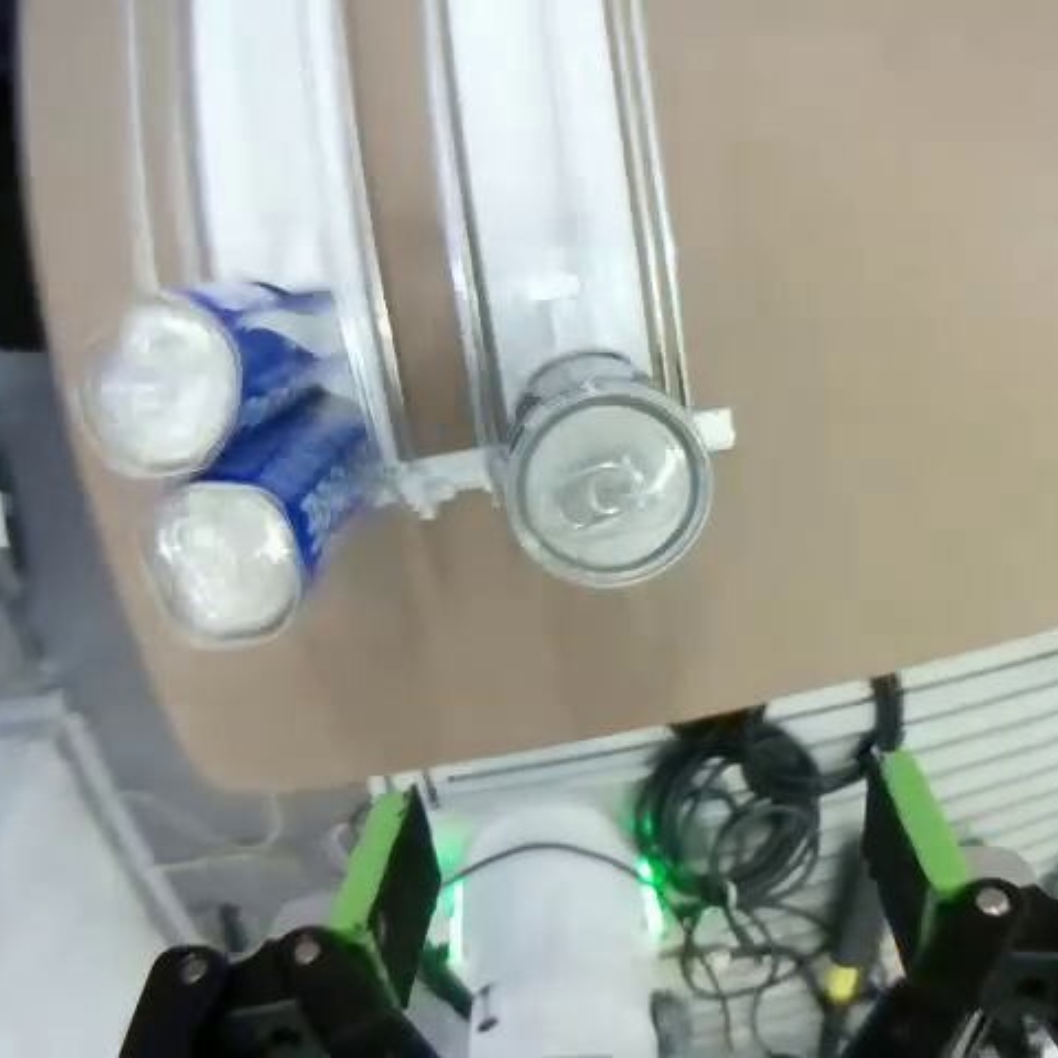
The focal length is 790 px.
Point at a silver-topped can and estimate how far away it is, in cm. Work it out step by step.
Location: (607, 472)
Endpoints: (508, 454), (710, 487)
Apparent size = √((710 - 508)² + (487 - 454)²) = 205 px
True size ≈ 5.4 cm
Distance = focal length × true size / apparent size = 790 × 5.4 / 205 = 20.8 cm
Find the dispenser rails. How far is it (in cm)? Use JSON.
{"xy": [547, 197], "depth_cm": 30.7}
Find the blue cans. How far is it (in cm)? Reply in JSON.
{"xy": [192, 463], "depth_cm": 19.5}
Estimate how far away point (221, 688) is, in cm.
37.1
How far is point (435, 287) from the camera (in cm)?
31.7
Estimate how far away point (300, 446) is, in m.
0.243
